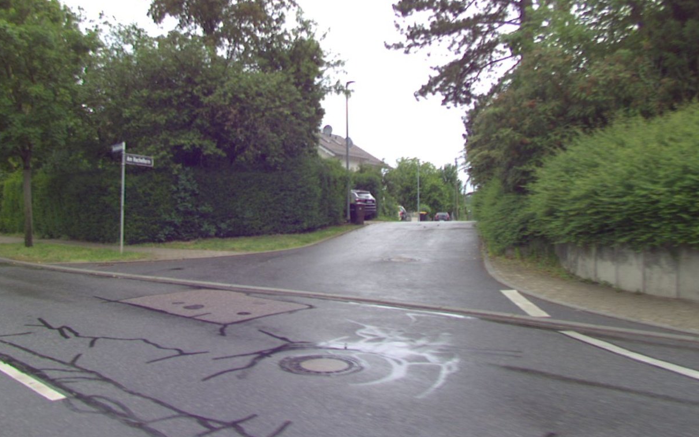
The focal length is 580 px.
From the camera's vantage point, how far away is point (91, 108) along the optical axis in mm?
18767

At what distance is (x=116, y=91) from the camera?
17441 mm

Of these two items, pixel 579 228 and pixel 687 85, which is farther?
pixel 687 85

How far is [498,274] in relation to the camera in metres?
11.3

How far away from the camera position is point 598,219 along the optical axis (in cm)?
997

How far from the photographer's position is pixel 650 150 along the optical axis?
952 cm

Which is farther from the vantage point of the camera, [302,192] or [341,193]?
[341,193]

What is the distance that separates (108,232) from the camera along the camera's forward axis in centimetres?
1822

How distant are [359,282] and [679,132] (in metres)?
5.76

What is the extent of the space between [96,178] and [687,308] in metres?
17.4

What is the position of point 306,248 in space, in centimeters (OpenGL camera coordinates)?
(-128, -84, -1666)

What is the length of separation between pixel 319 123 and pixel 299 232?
545 cm

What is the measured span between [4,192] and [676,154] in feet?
80.5

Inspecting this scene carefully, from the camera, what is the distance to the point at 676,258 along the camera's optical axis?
896cm

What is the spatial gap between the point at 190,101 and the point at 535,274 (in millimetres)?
12141

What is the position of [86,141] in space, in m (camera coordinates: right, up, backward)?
(-9.72, 2.75, -20.31)

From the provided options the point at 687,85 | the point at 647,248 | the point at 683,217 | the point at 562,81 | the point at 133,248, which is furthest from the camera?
the point at 133,248

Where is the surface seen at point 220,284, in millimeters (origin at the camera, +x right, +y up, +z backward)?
(-2425, -1205, -10640)

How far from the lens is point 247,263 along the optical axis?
44.3ft

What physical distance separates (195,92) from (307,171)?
5.06 meters

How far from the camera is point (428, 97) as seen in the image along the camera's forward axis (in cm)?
2321

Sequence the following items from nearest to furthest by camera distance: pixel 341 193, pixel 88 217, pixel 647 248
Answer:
pixel 647 248
pixel 88 217
pixel 341 193

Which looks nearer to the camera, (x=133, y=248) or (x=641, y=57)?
(x=641, y=57)
